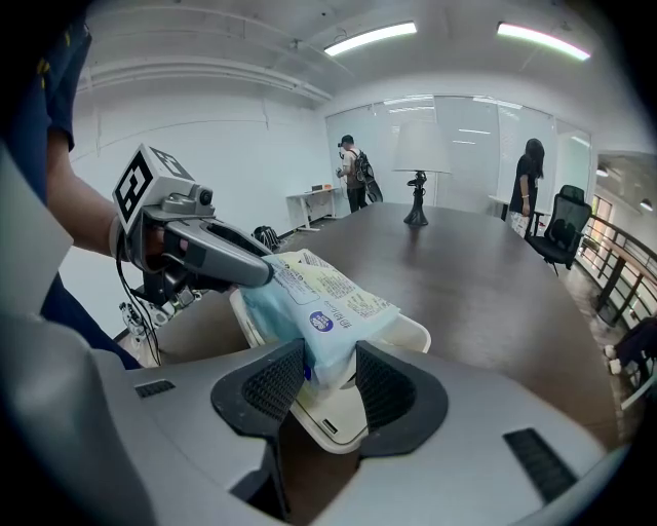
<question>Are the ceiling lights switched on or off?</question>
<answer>Switched on</answer>
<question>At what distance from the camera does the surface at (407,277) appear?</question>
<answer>about 0.282m</answer>
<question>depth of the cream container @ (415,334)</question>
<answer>about 0.127m</answer>
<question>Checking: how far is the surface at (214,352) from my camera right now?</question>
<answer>about 0.172m</answer>
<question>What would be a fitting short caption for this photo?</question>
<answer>Gripper handling a soft plastic package</answer>
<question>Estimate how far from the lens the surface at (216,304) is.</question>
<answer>about 0.262m</answer>
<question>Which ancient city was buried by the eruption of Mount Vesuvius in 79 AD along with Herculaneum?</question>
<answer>The city buried along with Herculaneum was Pompeii.</answer>
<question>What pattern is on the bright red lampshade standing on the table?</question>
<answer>The lampshade is plain white, not red.</answer>
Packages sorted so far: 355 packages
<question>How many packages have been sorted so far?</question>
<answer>So far, 355 packages have been sorted.</answer>
